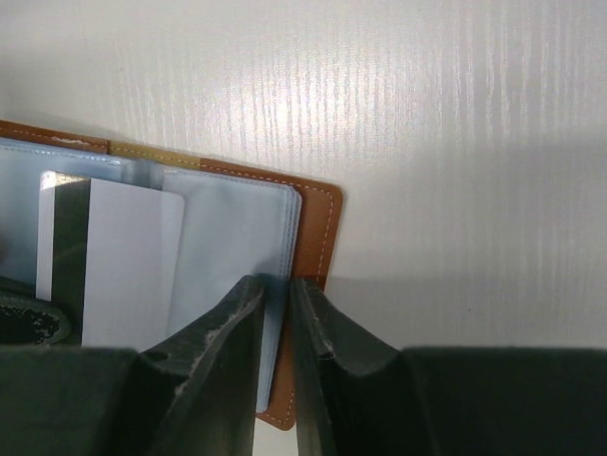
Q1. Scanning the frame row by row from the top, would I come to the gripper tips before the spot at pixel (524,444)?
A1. Yes.

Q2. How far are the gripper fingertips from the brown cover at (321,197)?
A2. 38 millimeters.

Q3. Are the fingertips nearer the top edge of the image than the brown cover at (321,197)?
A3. No.

